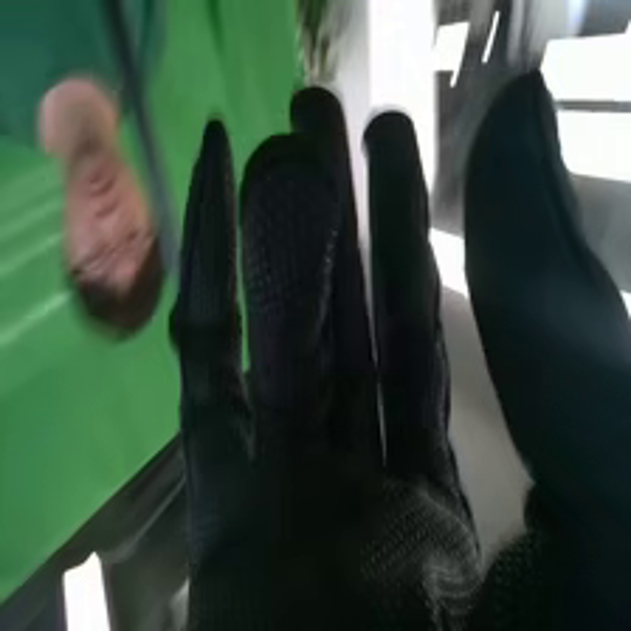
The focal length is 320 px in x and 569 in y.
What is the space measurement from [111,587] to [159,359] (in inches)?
50.30

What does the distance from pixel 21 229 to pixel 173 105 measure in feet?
1.657

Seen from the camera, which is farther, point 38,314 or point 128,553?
point 128,553

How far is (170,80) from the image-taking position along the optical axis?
1.126 metres

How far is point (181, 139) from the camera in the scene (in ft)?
3.904

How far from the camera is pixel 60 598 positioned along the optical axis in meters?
1.791

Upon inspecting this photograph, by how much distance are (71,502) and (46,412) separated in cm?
20.7

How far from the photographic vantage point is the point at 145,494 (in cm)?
216.3

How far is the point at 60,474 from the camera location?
1007 mm

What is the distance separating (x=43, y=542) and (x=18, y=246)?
54.6 centimetres

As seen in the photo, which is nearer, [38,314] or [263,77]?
[38,314]

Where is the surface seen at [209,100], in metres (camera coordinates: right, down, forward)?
(-0.422, -0.464, 1.225)

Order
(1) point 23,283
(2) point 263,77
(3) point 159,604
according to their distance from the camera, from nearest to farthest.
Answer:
(1) point 23,283 → (2) point 263,77 → (3) point 159,604

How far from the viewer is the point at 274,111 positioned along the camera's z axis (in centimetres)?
139.1

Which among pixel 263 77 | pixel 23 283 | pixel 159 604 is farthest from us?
pixel 159 604

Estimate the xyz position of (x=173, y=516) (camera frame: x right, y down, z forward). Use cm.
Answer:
(-95.8, 75.4, 207.9)

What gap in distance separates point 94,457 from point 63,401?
0.155 metres

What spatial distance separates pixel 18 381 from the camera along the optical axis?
89.5cm

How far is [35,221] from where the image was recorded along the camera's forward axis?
85.2cm

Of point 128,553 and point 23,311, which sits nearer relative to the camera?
point 23,311

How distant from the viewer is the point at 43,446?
3.159 ft

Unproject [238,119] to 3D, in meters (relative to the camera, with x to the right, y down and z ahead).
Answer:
(-0.334, -0.449, 1.308)

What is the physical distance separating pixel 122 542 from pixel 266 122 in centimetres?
175.1
